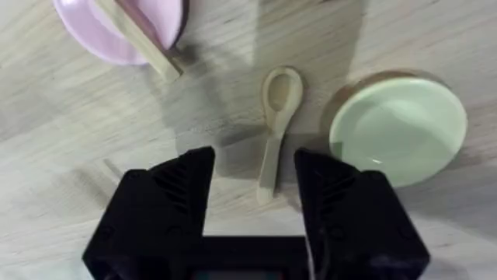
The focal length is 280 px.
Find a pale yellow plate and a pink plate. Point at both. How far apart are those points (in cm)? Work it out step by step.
Pale yellow plate: pixel (397, 128), depth ≈ 18.4 cm
Pink plate: pixel (99, 37), depth ≈ 17.8 cm
Difference in the image plane ≈ 19.8 cm
Depth difference = 18.4 - 17.8 = 0.6 cm
Distance = √(difference in the image plane² + depth difference²) = √(19.8² + 0.6²) = 19.8 cm
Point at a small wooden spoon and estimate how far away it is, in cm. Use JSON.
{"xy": [276, 125], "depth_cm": 19.7}
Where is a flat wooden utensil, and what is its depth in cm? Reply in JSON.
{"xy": [140, 35], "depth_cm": 16.5}
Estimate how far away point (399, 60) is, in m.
0.167
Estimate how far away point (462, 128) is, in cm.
17.0
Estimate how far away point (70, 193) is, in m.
0.261
